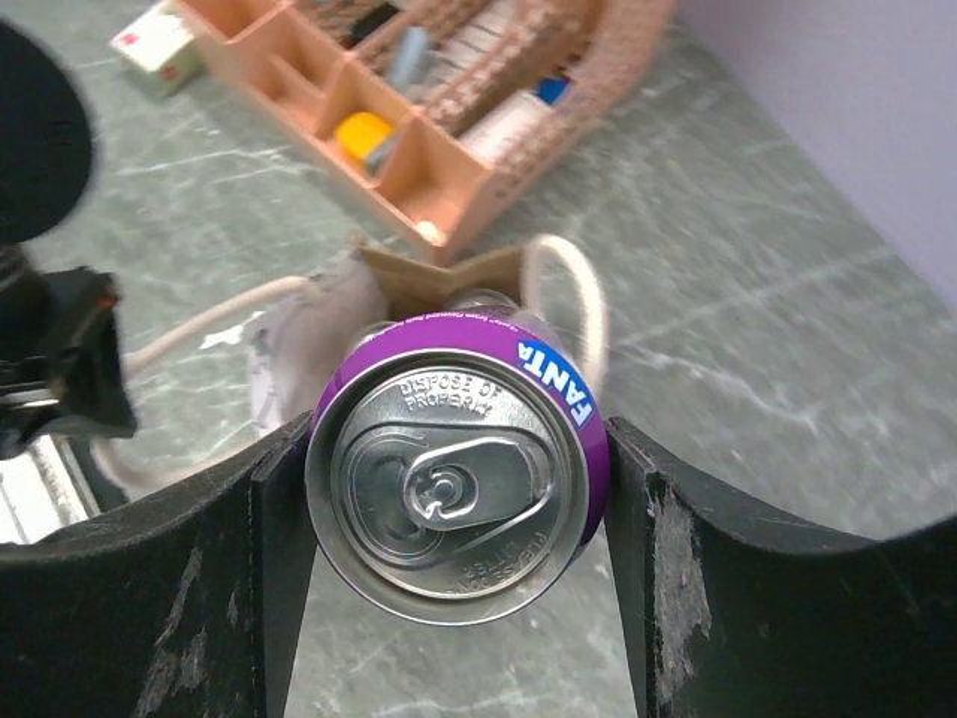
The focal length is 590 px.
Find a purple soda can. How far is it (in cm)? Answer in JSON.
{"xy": [459, 462], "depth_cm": 10.8}
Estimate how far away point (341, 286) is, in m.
0.39
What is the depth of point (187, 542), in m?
0.07
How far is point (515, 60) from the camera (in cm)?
53.9
